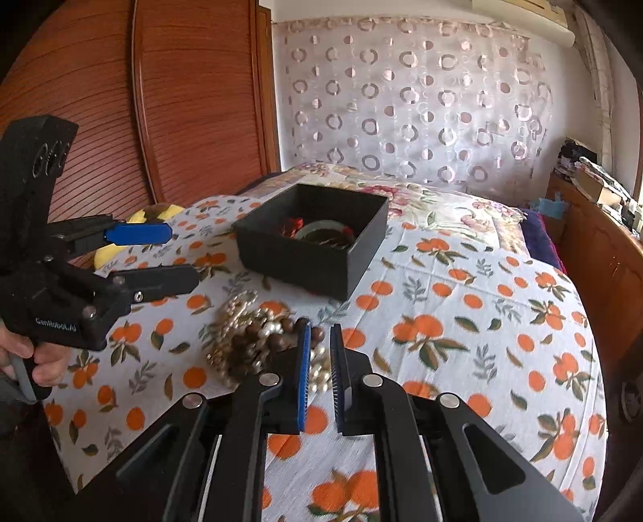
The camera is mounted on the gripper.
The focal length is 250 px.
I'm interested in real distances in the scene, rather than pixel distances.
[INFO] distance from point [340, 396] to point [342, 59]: 90.0 inches
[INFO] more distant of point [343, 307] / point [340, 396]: point [343, 307]
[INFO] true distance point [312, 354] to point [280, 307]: 2.4 inches
